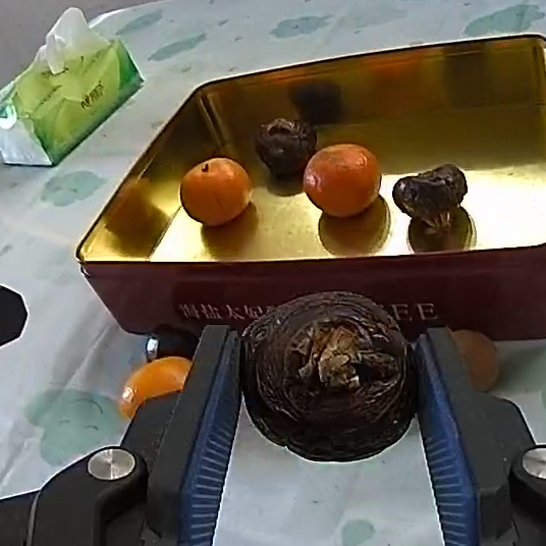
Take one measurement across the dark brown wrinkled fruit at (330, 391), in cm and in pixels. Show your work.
True span ≈ 3.4 cm
Edge pixels: (310, 294), (346, 463)
Span in the image = √((346 - 310)² + (463 - 294)²) = 173 px
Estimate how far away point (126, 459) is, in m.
0.078
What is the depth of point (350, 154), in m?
0.333
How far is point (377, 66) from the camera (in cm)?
38.6
